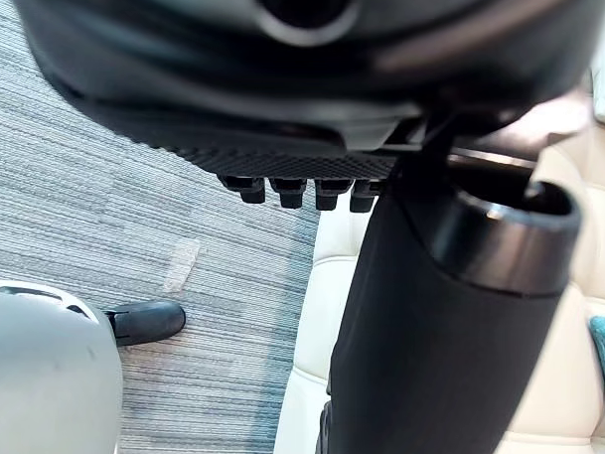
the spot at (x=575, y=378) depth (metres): 0.36
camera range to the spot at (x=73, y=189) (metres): 0.58
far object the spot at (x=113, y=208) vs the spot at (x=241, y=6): spot at (x=113, y=208)
